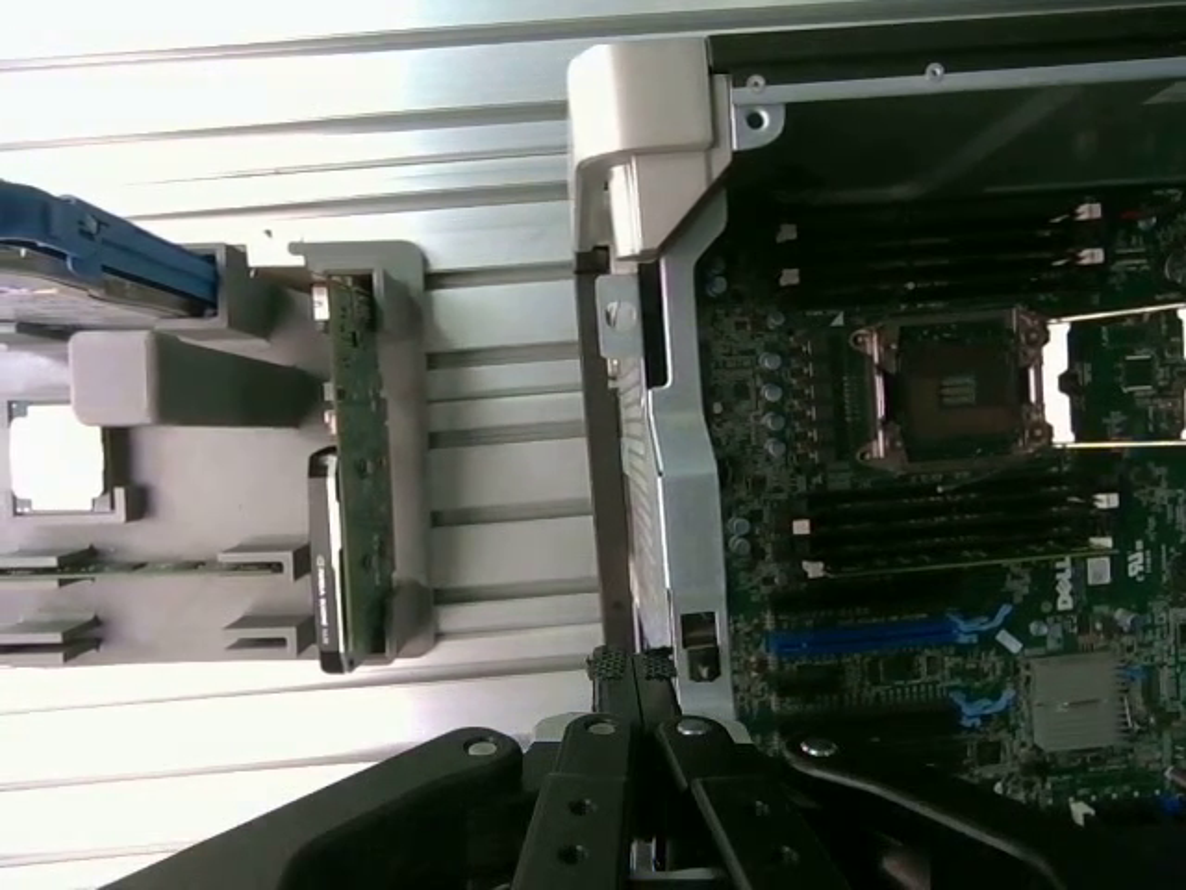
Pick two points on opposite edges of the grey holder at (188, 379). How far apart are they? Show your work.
Physical size ≈ 2.8 cm
Edges: (195, 343), (195, 425)
Size in the image = 425 - 343 = 82 px
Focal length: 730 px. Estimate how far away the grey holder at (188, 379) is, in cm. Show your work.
Depth = focal length * physical size / size in the image = 730 * 2.8 / 82 = 24.9 cm
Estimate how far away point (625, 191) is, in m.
0.207
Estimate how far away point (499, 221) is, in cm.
36.4
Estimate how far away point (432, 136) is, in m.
0.362
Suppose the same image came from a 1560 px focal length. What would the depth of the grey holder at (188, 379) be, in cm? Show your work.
Depth = focal length * physical size / size in the image = 1560 * 2.8 / 82 = 53.3 cm
